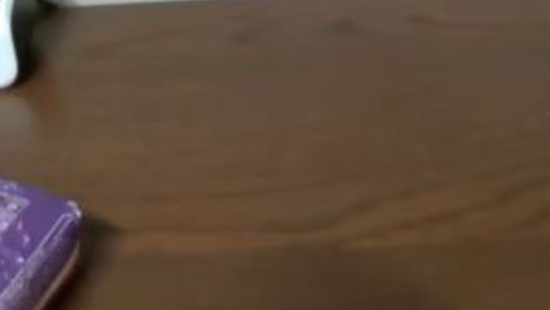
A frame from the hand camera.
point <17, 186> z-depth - 29.2 cm
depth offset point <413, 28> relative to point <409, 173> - 15.6 cm
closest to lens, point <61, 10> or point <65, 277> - point <65, 277>
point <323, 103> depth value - 43.9 cm
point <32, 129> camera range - 42.3 cm
